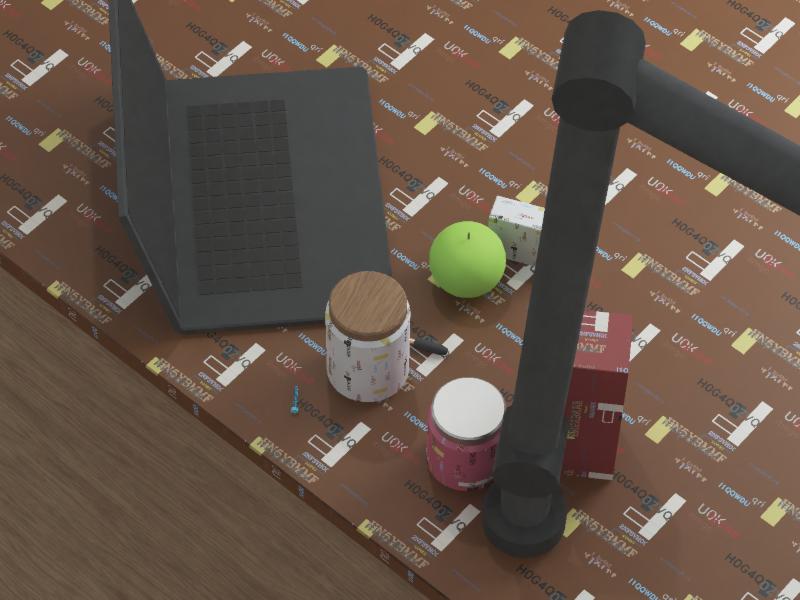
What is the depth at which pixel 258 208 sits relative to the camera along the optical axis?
9.365 feet

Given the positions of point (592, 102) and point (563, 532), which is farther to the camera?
point (563, 532)

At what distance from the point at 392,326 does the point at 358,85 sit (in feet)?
1.413

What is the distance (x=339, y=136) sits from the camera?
9.565ft

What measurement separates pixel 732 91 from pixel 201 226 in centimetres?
63.7

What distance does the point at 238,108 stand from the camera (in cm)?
293.6

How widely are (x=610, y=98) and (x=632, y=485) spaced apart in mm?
743

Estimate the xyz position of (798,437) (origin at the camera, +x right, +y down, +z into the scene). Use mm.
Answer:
(418, 144, 2706)

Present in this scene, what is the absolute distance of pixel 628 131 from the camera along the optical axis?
294.0cm

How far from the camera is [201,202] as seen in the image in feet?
9.378

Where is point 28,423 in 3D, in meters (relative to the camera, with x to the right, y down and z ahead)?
(-0.523, 0.174, 3.637)

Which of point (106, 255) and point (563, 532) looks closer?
point (563, 532)

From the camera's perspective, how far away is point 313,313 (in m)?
2.776

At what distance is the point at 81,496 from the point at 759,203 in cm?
115.1

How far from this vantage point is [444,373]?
2.748m

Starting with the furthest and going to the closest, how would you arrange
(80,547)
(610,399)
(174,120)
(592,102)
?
(80,547)
(174,120)
(610,399)
(592,102)

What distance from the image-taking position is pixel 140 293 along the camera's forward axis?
9.196ft

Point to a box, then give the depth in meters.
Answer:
(597, 394), 2.545 meters
